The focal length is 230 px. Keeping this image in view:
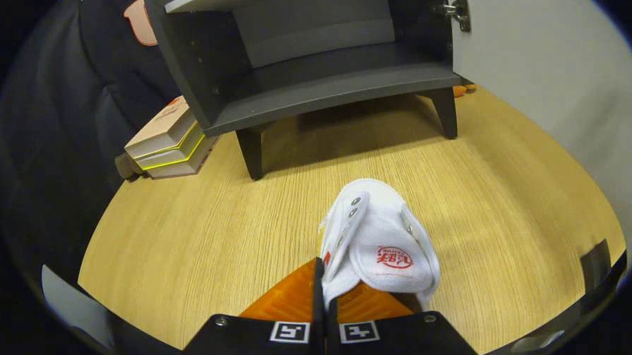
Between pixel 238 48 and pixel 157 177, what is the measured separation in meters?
0.392

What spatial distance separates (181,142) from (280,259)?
329 mm

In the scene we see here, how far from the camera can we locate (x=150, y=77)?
703 millimetres

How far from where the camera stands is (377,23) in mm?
402

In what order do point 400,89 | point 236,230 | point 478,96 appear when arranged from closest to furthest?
1. point 400,89
2. point 236,230
3. point 478,96

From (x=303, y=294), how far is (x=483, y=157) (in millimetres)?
322

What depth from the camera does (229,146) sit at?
48.7cm

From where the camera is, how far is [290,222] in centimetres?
28.8

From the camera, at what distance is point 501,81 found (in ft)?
0.511

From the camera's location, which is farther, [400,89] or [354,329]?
[400,89]

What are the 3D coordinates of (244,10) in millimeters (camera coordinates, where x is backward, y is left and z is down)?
(-362, 164, -420)

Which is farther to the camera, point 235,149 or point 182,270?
point 235,149

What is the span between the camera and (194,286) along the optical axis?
0.243m

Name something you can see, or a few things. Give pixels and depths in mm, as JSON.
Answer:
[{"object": "small white shoe", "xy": [384, 243], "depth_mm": 130}, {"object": "wooden tabletop", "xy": [500, 200], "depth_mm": 219}, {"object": "dark shoe cabinet", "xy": [317, 45], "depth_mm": 449}]

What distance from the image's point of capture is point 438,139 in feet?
1.077

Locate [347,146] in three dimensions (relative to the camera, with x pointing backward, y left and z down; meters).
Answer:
(-0.372, -0.051, -0.058)

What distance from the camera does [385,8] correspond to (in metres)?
0.369

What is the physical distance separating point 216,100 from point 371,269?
309 mm
